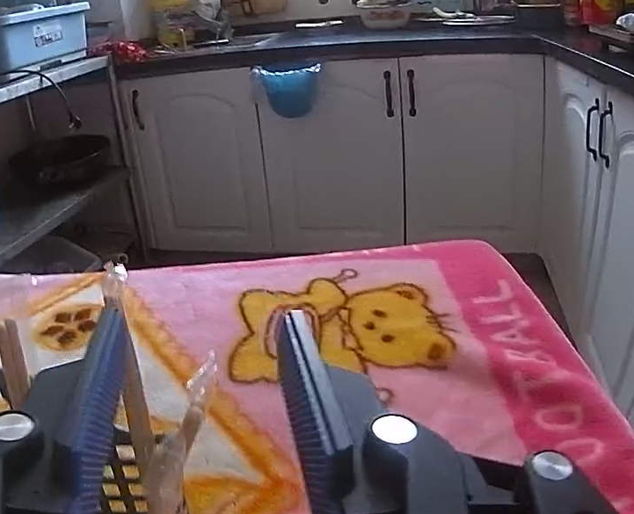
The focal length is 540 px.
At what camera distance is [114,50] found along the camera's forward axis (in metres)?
1.423

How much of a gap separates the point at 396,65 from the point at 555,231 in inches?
24.12

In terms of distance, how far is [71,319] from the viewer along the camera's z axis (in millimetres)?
550

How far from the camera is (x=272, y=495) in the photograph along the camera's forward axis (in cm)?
34.5

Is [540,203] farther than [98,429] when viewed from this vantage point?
Yes

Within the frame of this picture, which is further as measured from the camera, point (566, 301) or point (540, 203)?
point (540, 203)

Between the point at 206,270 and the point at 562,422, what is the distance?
1.429 ft

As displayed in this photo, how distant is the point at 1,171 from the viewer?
1.454 metres

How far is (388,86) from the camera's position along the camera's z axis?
1.393 m

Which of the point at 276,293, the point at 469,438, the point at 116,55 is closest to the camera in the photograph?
the point at 469,438

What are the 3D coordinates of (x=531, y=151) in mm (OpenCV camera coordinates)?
(611, -272, 1410)

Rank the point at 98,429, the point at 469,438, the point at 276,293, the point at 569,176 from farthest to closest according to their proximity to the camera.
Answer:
the point at 569,176, the point at 276,293, the point at 469,438, the point at 98,429

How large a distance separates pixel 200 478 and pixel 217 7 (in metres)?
1.668

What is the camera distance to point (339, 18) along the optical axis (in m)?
1.829

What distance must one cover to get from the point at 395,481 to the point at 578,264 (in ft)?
4.059

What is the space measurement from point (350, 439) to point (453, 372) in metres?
0.389

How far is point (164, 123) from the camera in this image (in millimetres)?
1540

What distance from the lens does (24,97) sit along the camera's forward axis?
1.528 m

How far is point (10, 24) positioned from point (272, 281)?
101.5 cm

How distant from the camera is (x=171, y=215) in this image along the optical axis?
1.695m

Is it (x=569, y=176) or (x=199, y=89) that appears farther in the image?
(x=199, y=89)

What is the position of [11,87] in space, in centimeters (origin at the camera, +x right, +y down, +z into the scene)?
(-67.3, -37.5, 102.2)

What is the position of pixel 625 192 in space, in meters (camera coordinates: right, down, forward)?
(0.570, -0.095, 0.863)
